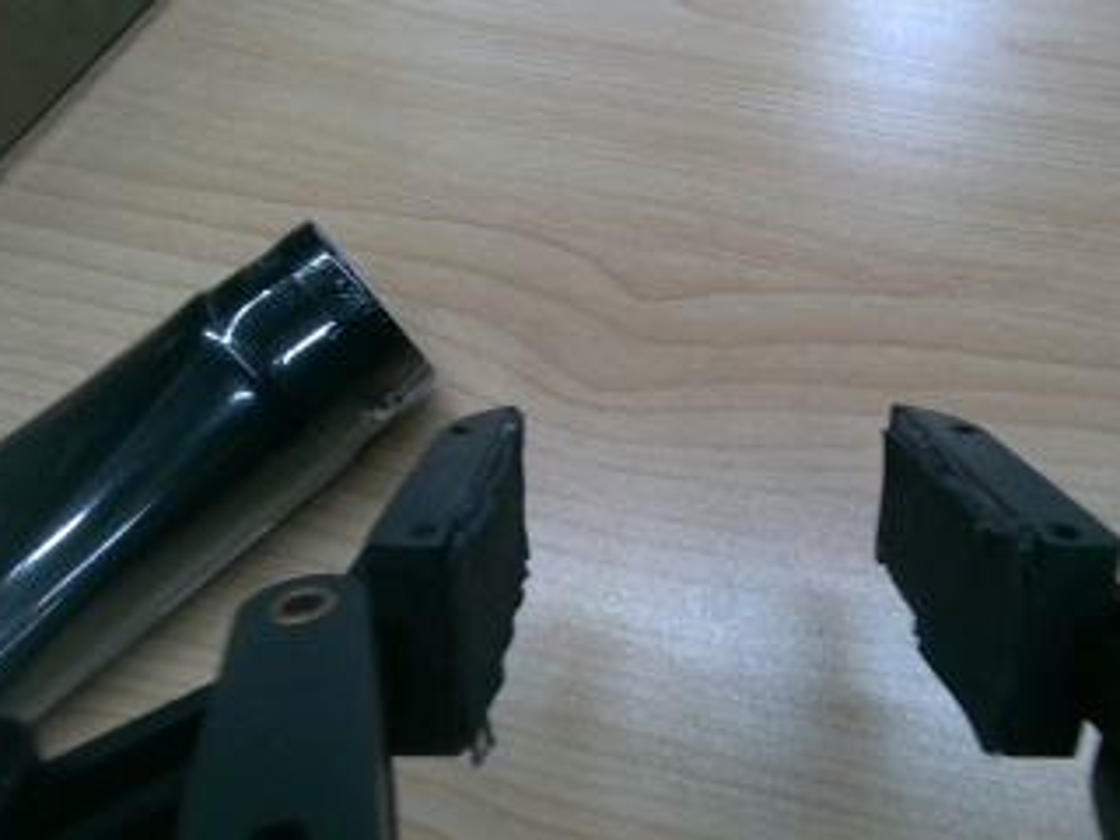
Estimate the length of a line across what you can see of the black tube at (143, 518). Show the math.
Real span ≈ 4.0 cm
Edge pixels: (53, 405), (195, 583)
Span in pixels = √((195 − 53)² + (583 − 405)²) = 228 px
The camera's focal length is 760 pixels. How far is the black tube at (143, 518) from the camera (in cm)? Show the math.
Distance from the camera = focal length × real span ÷ span in pixels = 760 × 4.0 ÷ 228 = 13.3 cm
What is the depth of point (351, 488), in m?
0.15
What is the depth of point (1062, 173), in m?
0.18
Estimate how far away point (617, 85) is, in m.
0.21
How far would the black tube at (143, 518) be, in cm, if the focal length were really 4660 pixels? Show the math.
Distance from the camera = focal length × real span ÷ span in pixels = 4660 × 4.0 ÷ 228 = 81.8 cm
